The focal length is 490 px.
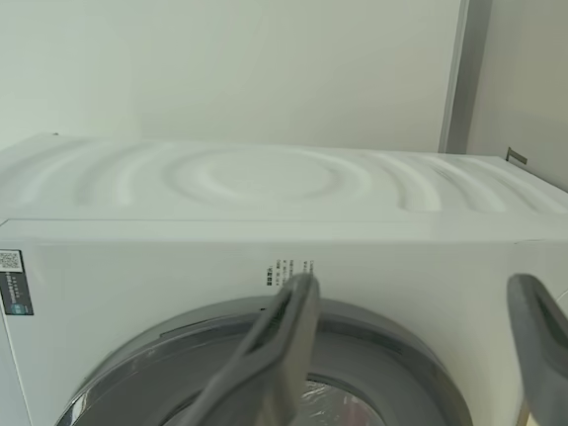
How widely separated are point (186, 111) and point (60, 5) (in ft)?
0.76

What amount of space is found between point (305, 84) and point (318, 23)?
10.5 centimetres

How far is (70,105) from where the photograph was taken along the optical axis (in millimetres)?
899

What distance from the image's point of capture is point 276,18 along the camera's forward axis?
86.8 cm

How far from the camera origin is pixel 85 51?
869mm

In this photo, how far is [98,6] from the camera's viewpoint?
2.770 ft

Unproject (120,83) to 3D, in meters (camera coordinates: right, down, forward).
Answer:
(-0.262, -0.211, 0.887)

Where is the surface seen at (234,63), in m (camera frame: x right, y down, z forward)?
(-0.080, -0.256, 0.891)

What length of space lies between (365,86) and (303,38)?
136mm

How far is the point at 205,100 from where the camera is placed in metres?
0.90

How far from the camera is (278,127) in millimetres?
941

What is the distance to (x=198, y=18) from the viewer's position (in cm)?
85.5

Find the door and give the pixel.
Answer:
(415, 403)

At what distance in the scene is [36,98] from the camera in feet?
2.93
